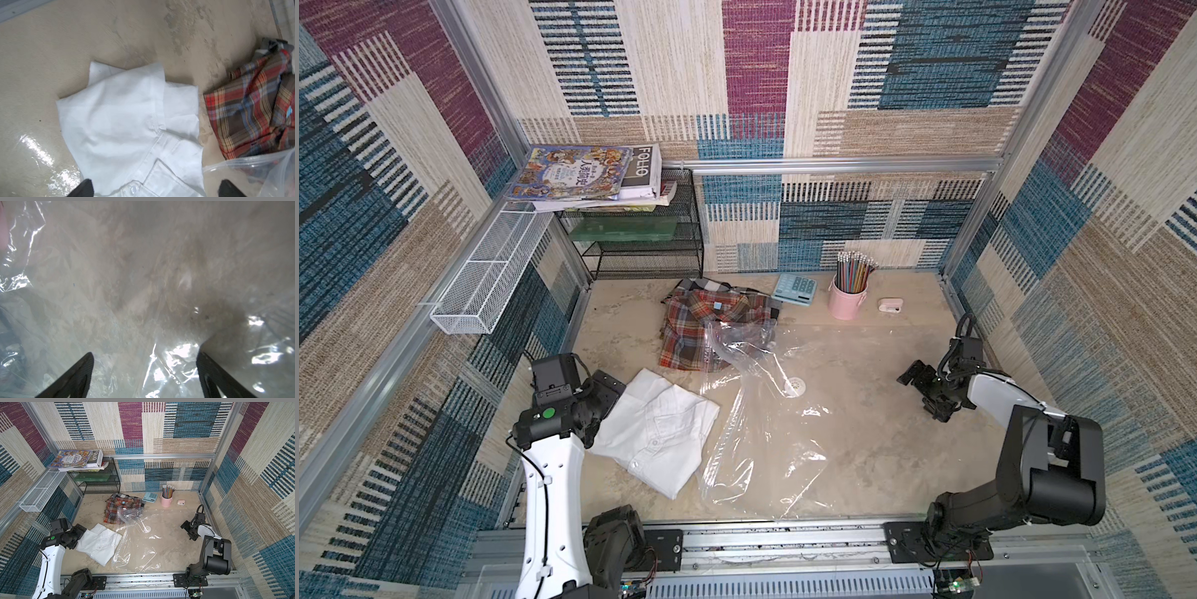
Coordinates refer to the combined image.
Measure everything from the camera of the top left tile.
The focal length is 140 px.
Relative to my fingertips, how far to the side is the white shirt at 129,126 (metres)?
The left/right gap between the gripper fingers and the white shirt at 129,126 measures 0.048 metres left.
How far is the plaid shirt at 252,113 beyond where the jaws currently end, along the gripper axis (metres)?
Projected onto the approach axis, the distance from the fingertips to the plaid shirt at 252,113 comes to 0.211 metres.
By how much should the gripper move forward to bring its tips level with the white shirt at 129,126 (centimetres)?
Along where the gripper points, the separation between its tips and the white shirt at 129,126 is 12.0 centimetres.
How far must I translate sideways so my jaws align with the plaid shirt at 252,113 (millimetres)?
With respect to the gripper tips, the lateral displacement of the plaid shirt at 252,113 is 206 millimetres right.
